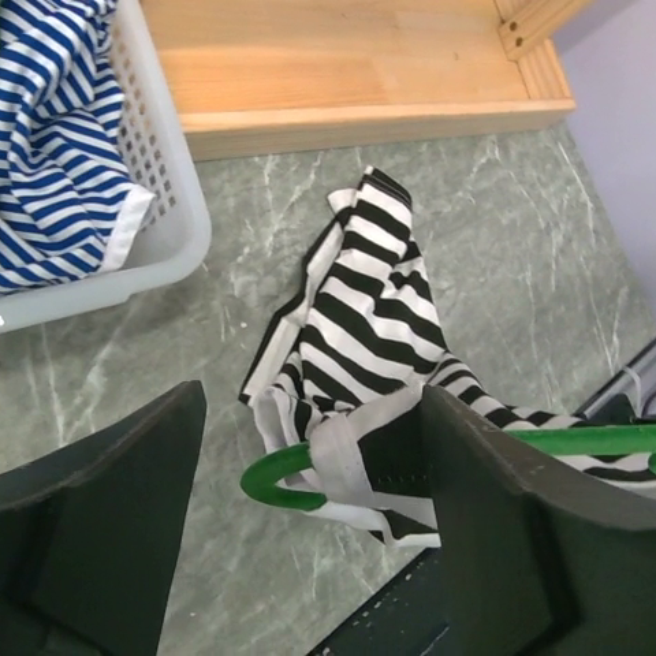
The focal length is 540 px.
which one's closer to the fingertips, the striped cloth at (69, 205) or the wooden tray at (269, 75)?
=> the striped cloth
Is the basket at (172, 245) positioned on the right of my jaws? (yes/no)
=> no
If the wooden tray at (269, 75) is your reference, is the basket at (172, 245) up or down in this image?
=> down
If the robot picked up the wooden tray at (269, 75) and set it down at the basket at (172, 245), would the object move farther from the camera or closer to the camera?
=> closer
